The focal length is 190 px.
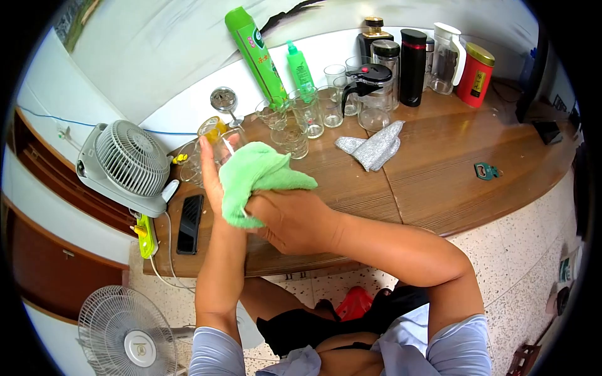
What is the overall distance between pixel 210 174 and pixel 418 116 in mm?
507

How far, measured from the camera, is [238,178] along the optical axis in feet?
0.736

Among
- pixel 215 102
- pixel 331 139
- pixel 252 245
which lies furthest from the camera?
pixel 215 102

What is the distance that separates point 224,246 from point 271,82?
41.8 cm

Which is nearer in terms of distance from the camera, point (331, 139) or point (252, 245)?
point (252, 245)

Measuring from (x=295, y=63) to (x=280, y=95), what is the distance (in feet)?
0.351

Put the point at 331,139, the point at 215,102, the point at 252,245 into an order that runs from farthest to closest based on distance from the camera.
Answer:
the point at 215,102 → the point at 331,139 → the point at 252,245

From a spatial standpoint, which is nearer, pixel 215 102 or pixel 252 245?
pixel 252 245

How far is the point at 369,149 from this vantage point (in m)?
0.378

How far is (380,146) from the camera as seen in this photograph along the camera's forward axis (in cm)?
37.4

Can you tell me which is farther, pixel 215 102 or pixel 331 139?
pixel 215 102

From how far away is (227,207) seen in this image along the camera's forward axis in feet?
0.710

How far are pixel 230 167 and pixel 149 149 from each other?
16.54 inches

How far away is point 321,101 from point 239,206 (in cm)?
38.7

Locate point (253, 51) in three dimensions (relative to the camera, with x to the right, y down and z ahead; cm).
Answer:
(-10.1, -33.5, 36.0)

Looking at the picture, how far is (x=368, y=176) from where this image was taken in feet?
1.223

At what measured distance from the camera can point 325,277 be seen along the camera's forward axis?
41.86 inches

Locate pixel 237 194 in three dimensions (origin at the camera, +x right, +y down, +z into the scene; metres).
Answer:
(-0.067, 0.003, 0.216)

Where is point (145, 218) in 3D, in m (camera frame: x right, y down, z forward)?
(-0.499, 0.086, 0.492)

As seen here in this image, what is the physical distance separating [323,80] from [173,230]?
0.625m

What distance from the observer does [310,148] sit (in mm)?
473

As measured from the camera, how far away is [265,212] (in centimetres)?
23.1

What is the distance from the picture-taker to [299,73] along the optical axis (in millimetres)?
437
